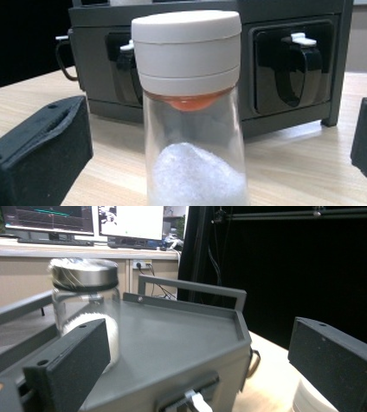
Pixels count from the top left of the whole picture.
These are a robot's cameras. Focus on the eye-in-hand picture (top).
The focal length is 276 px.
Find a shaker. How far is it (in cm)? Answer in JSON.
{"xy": [192, 124], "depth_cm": 14.0}
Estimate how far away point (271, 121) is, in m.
0.275
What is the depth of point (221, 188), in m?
0.152
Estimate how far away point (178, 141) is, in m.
0.143
